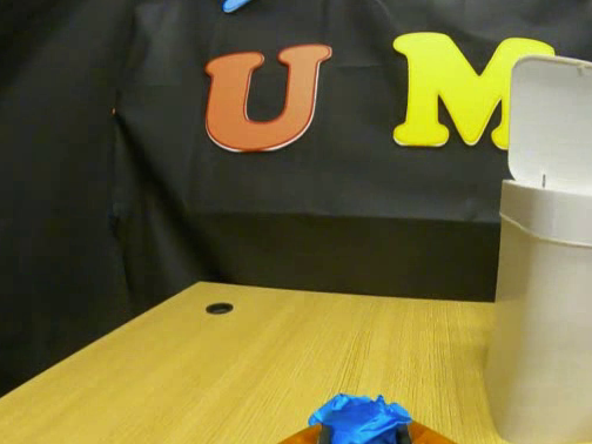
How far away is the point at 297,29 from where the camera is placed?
2.464ft

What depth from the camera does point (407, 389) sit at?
0.376 meters

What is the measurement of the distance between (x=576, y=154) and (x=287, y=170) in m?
0.531

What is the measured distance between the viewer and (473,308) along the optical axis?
0.601 m

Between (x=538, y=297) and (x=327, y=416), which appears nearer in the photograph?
(x=327, y=416)

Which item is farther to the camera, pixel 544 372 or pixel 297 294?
pixel 297 294

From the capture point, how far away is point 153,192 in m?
0.828

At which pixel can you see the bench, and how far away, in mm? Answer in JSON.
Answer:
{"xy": [172, 396], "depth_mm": 375}

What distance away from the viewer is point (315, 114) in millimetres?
743

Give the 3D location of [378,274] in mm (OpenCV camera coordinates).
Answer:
(162, 116, 718)

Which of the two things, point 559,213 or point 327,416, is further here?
point 559,213

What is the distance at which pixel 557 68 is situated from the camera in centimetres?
32.9

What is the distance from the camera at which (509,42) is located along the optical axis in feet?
2.000

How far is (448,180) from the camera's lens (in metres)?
0.678

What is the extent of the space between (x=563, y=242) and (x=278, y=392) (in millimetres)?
340

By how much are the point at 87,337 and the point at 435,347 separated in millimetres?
762

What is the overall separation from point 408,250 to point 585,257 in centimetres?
48.7

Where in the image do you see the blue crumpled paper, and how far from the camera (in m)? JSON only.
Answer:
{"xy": [361, 441], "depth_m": 0.117}

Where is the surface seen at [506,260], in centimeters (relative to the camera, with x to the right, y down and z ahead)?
(21.0, 3.9, 33.2)
